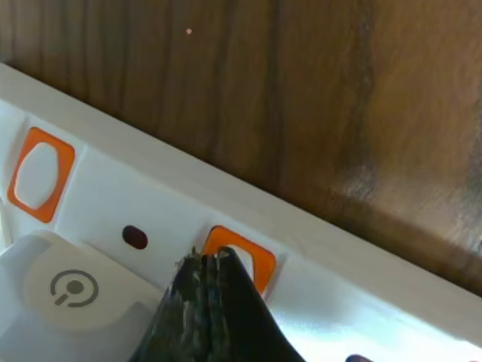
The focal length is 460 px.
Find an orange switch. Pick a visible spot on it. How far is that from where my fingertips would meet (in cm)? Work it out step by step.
Where the fingertips would meet: at (189, 291), depth ≈ 9.5 cm
Orange switch: at (45, 161), depth ≈ 11.7 cm
Ahead = object depth - fingertip depth = 11.7 - 9.5 = 2.2 cm
Right of the fingertips ≈ -3.7 cm
Down from the fingertips ≈ -2.5 cm
Distance = √(ahead² + right² + down²) = √(2.2² + (-3.7)² + (-2.5)²) = 5.0 cm
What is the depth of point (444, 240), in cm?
10.0
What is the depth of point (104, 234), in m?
0.11
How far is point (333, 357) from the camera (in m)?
0.09
